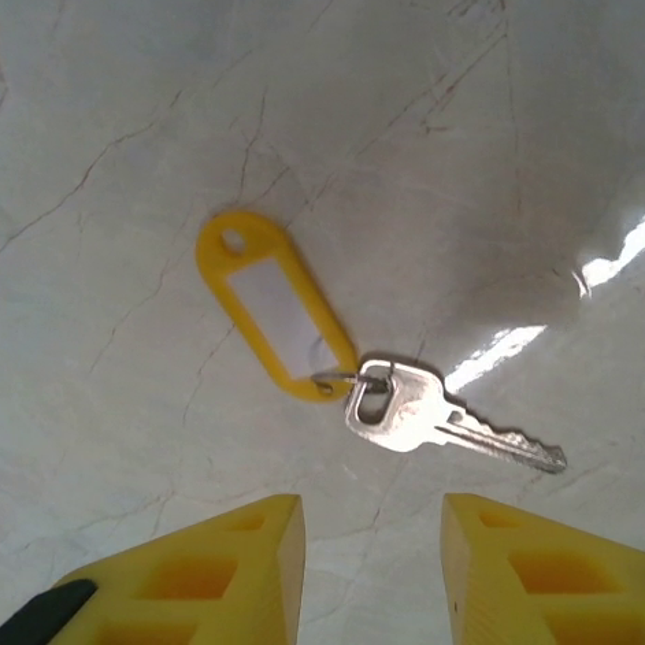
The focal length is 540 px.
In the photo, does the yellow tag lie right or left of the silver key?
Left.

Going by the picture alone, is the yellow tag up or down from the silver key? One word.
Up.

